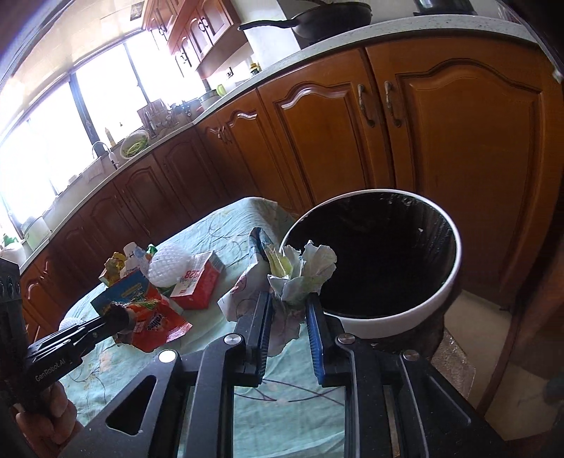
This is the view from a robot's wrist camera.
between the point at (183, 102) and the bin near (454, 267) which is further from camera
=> the point at (183, 102)
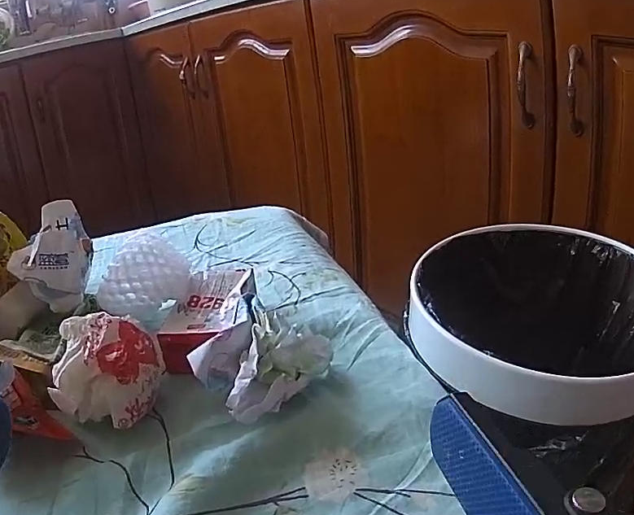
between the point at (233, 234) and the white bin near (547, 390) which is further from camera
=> the point at (233, 234)
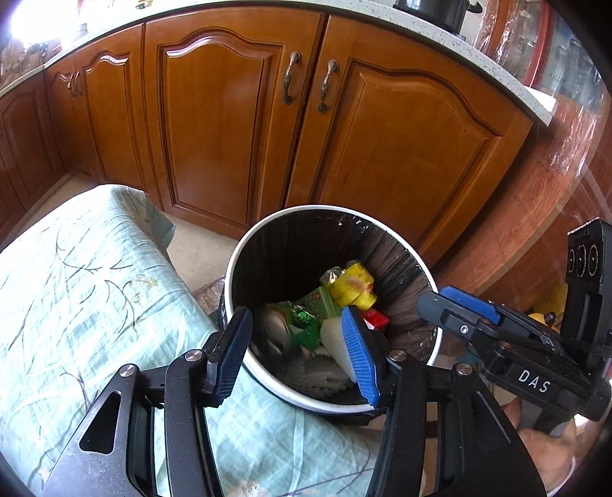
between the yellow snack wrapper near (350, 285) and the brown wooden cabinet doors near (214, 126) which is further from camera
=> the brown wooden cabinet doors
